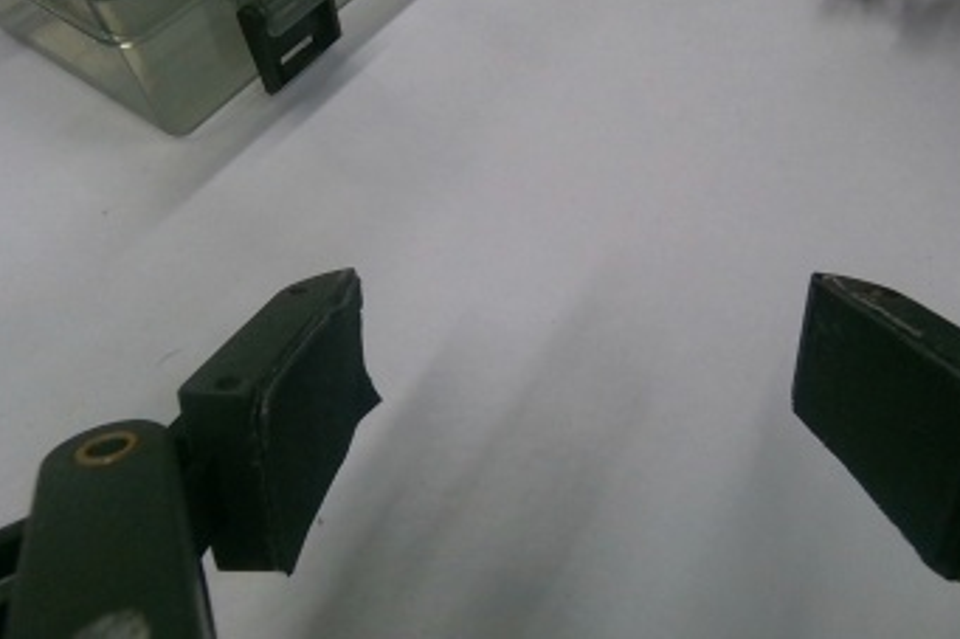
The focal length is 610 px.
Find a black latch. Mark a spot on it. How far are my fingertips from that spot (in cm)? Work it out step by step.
Where the fingertips would meet: pixel (572, 312), depth ≈ 11.2 cm
Black latch: pixel (291, 32), depth ≈ 15.1 cm
Forward = object depth - fingertip depth = 15.1 - 11.2 = 3.9 cm
Right of the fingertips ≈ -6.6 cm
Down from the fingertips ≈ -6.9 cm
Total distance = √(forward² + right² + down²) = √(3.9² + (-6.6)² + (-6.9)²) = 10.3 cm
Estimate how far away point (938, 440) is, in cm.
6.7
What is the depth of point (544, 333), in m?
0.14
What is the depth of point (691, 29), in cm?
19.5
